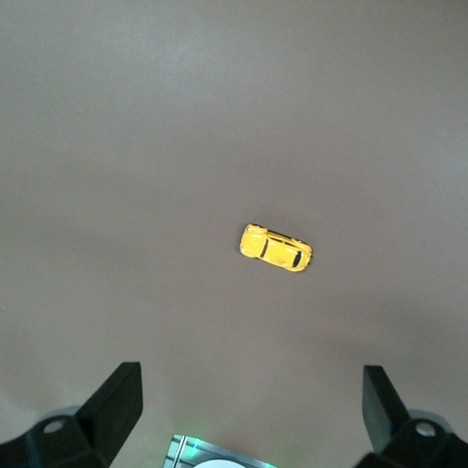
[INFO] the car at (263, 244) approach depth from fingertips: 38.5 cm.
